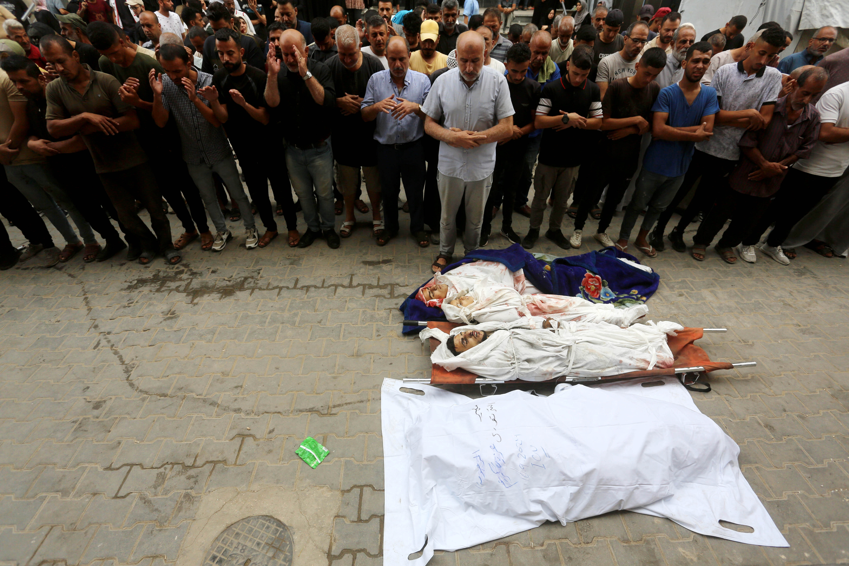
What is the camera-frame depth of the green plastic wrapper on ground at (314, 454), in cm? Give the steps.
Opposite edges: (301, 443), (322, 461)
Real size parallel to the image plane ≈ 20.4 cm
Apparent size = √((322 − 301)² + (461 − 443)²) = 28 px
Focal length ≈ 390 px
Depth = focal length × real size ÷ apparent size = 390 × 20.4 ÷ 28 = 284.1 cm
